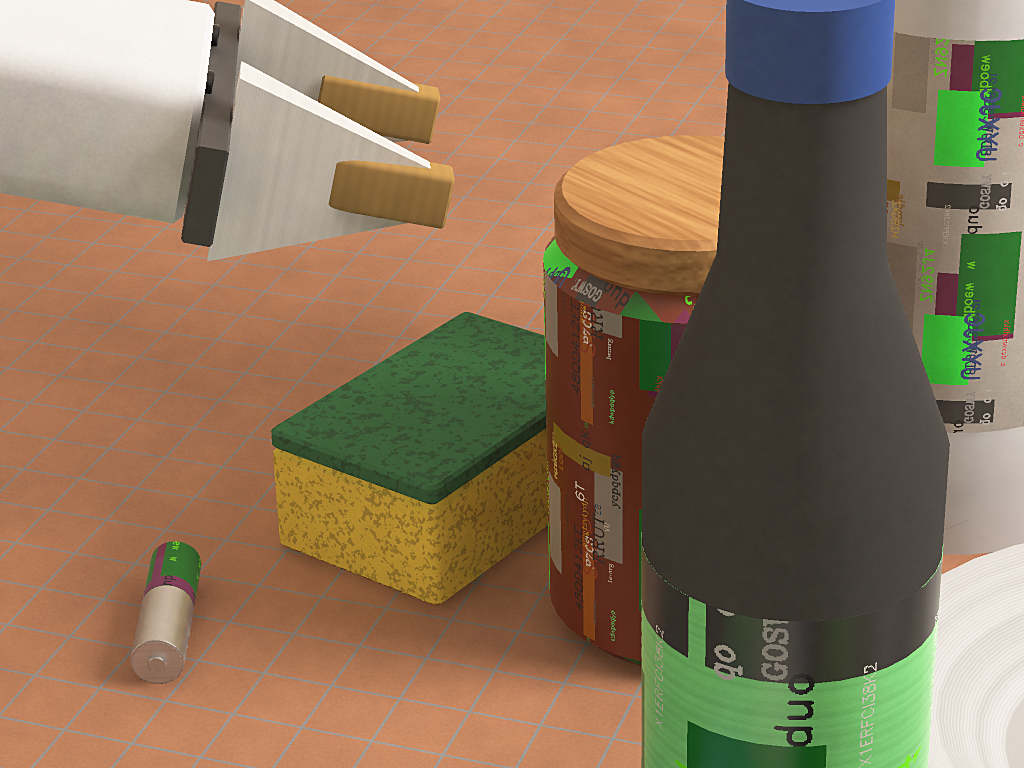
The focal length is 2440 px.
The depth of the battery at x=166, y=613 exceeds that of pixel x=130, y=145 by 184 mm.
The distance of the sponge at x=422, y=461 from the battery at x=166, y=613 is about 81 mm.
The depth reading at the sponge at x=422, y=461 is 673 mm.
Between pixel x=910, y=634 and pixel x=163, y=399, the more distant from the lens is pixel x=163, y=399.
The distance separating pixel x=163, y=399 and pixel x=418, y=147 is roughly 222 mm.
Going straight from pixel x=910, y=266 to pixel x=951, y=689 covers 116 mm.
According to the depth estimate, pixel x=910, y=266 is 659 mm from the camera.
